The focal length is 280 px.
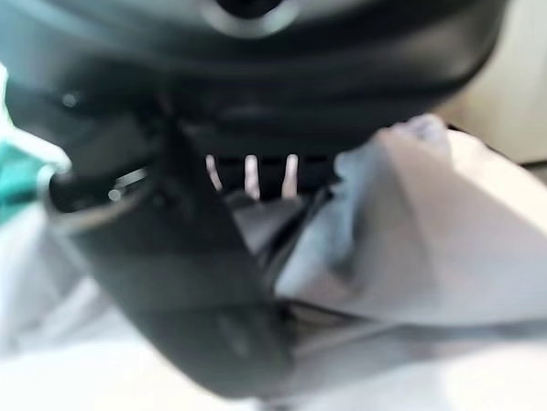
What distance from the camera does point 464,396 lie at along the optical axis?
0.093 metres

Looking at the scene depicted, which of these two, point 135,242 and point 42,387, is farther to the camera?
point 42,387

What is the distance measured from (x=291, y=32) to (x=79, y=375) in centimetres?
15.4

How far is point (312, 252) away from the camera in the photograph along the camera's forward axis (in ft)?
0.337

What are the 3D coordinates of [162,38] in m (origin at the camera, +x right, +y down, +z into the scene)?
(-0.018, -0.027, 0.046)

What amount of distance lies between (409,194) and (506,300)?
0.165 ft

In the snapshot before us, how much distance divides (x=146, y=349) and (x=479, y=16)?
14.7cm

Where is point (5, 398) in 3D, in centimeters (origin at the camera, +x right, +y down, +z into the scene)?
(-12.1, 8.7, 11.6)

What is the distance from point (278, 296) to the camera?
3.80 inches

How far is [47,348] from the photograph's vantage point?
128 millimetres

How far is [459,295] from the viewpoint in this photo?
0.097 m

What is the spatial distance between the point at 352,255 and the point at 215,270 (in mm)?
57

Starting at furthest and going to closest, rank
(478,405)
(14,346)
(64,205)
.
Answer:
(14,346) → (478,405) → (64,205)

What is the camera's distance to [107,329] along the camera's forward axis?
4.88 inches

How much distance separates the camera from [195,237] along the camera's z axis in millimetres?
60

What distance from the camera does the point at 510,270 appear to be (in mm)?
100

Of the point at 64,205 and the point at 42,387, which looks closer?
the point at 64,205

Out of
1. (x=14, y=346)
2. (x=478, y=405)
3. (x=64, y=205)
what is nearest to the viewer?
(x=64, y=205)

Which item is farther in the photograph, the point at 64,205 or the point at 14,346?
the point at 14,346

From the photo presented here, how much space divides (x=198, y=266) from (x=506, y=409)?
0.112 metres

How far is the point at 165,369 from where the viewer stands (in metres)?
0.113

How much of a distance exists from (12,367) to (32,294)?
0.035 metres

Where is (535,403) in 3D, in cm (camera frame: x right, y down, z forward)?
(8.7, 6.5, 8.8)
